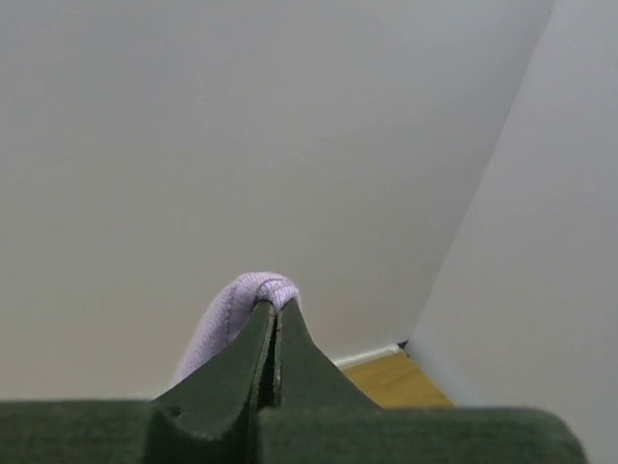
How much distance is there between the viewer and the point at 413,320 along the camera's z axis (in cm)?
110.1

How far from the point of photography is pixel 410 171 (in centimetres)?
85.3

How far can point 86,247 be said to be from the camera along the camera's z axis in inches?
24.43

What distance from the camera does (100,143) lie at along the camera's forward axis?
0.565 m

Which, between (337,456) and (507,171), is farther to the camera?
(507,171)

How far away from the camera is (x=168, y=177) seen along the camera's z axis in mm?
630

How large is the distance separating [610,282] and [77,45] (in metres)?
0.762

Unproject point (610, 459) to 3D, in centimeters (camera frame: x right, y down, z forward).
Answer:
(45.6, 34.3, 80.2)

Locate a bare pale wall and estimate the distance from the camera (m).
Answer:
(133,112), 0.567 m

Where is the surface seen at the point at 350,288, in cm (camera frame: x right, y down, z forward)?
(7.2, 9.7, 92.9)

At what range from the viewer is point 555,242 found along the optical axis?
0.850 metres

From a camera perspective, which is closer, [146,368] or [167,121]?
[167,121]

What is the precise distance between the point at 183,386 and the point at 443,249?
97.3 centimetres

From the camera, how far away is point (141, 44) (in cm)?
53.5

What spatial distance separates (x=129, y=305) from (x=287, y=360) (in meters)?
0.649

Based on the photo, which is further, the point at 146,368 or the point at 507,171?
the point at 507,171

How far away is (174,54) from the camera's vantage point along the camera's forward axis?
55.7 cm

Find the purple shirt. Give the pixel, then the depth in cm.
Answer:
(231,318), 15.3 cm

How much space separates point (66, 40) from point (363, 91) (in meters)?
0.371
